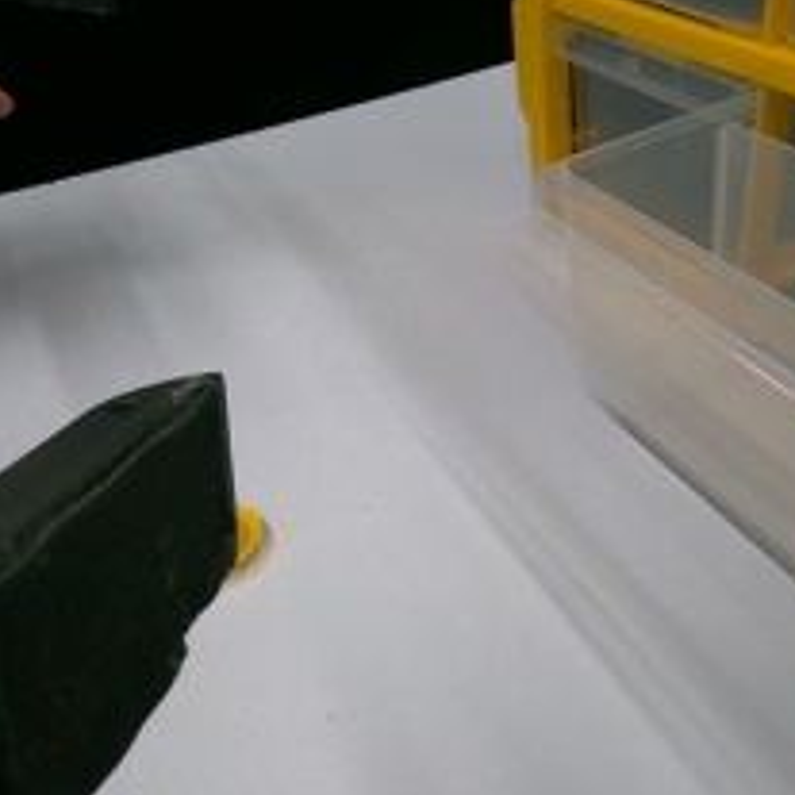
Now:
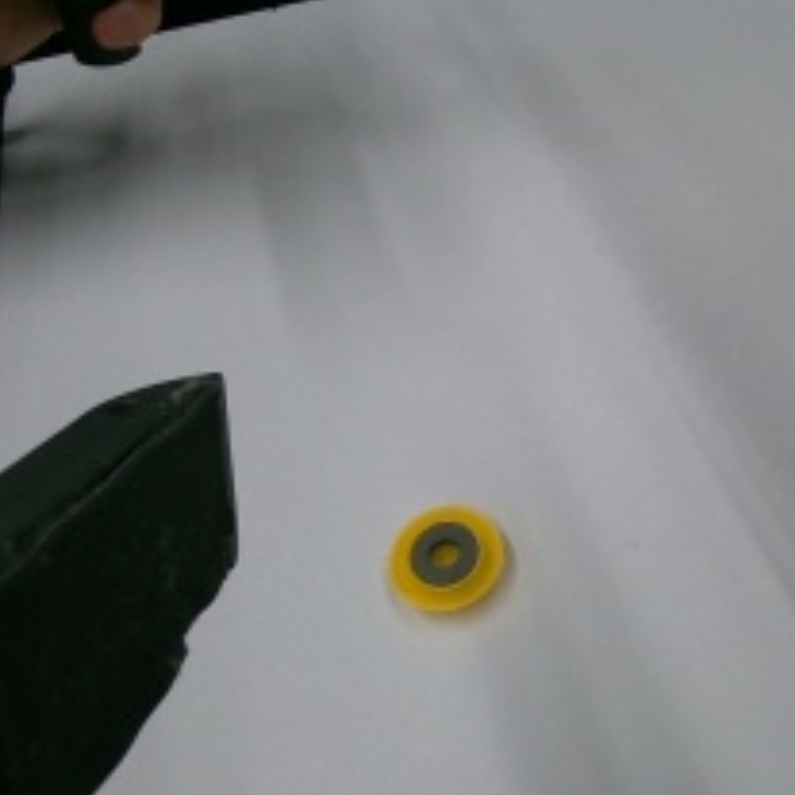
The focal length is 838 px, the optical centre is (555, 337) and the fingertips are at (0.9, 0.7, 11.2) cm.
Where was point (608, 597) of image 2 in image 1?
[351, 546]
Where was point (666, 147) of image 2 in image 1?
[393, 248]
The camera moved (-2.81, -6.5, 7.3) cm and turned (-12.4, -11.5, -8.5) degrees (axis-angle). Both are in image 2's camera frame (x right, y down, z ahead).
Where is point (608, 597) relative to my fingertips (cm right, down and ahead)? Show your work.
Same point in image 1: (351, 546)
Lens distortion: small
Without the rotation = (351, 546) rotated by (12.4, 11.5, 8.5) degrees = (512, 339)
Parallax in y = 339 − 597 = -258 px
Pixels from centre = 339 − 337 = 2 px
Depth = (focal length × move down − pixels from centre × move ahead) ÷ parallax = (838 × (-6.5) − 2 × 7.3) ÷ (-258) = (-5447 − 14.6) ÷ (-258) = -5461.6 ÷ (-258) = 21.2 cm
Right of the camera = (x − centre x) × depth ÷ focal length = (608 − 555) × 21.2 ÷ 838 = 1.3 cm
Down from the camera = (y − centre y) × depth ÷ focal length = (597 − 337) × 21.2 ÷ 838 = 6.6 cm
From the fingertips = (right, down, depth) − fingertips = (1.3, 6.6, 21.2) − (0.9, 0.7, 11.2) = (0.4, 5.9, 10.0) cm
If I closed now, would that point be between the fingertips? no
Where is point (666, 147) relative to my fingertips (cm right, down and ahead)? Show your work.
Same point in image 1: (393, 248)
Lens distortion: small
Without the rotation = (393, 248) rotated by (12.4, 11.5, 8.5) degrees = (589, 49)
Parallax in y = 49 − 147 = -98 px
Pixels from centre = 49 − 337 = -288 px
Depth = (focal length × move down − pixels from centre × move ahead) ÷ parallax = (838 × (-6.5) − (-288) × 7.3) ÷ (-98) = (-5447 − (-2102.4)) ÷ (-98) = -3344.6 ÷ (-98) = 34.1 cm
Right of the camera = (x − centre x) × depth ÷ focal length = (666 − 555) × 34.1 ÷ 838 = 4.5 cm
Down from the camera = (y − centre y) × depth ÷ focal length = (147 − 337) × 34.1 ÷ 838 = -7.7 cm
From the fingertips = (right, down, depth) − fingertips = (4.5, -7.7, 34.1) − (0.9, 0.7, 11.2) = (3.6, -8.4, 22.9) cm
If I closed now, would that point be between the fingertips? no
